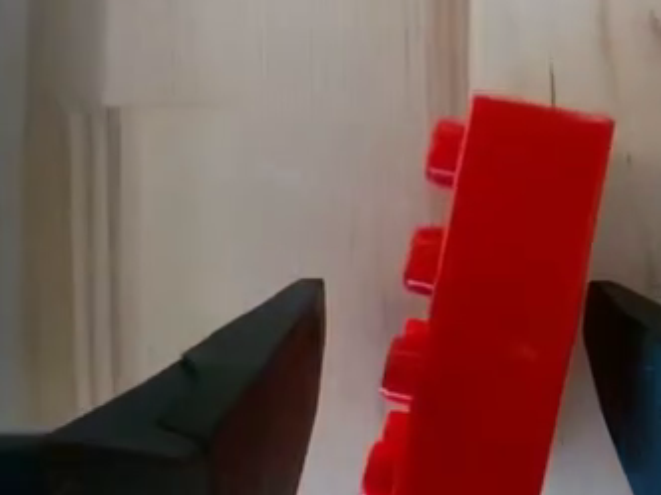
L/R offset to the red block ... 3 millimetres to the right
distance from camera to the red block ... 83 millimetres
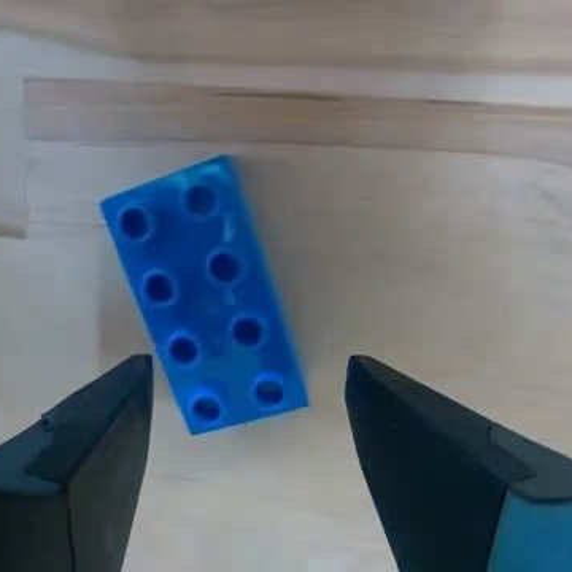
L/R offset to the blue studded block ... 12 millimetres to the left
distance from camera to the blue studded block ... 120 millimetres
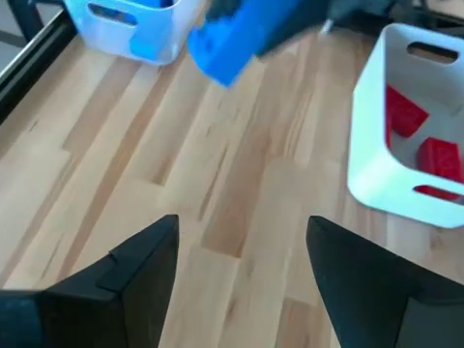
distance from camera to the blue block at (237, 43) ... 190 millimetres
